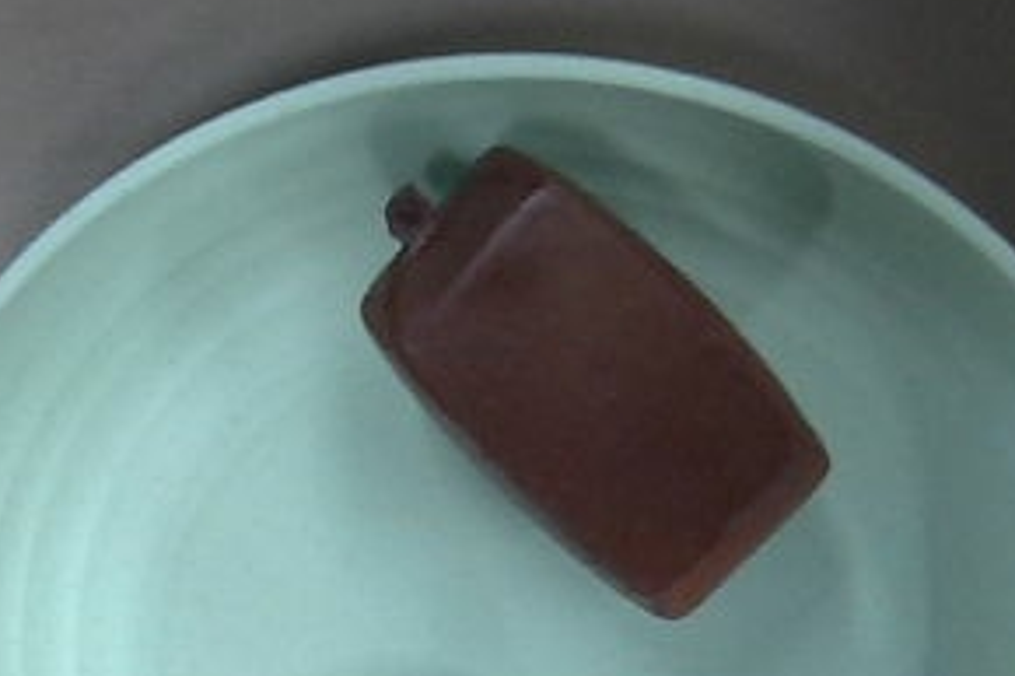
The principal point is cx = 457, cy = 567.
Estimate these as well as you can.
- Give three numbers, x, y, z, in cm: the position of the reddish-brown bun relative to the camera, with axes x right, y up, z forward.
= (1.8, 1.8, 20.8)
